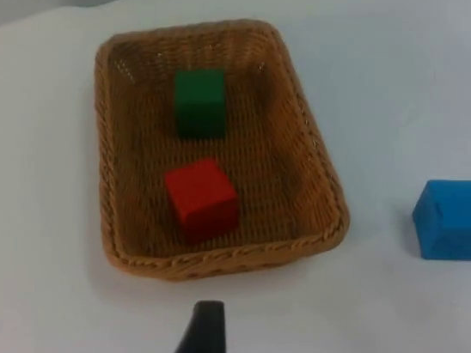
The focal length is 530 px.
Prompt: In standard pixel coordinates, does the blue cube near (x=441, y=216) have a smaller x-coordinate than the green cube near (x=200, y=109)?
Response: no

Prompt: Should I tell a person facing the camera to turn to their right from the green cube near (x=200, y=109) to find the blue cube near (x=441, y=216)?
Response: no

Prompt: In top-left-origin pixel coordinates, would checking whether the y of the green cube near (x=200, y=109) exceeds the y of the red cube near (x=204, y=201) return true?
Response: no

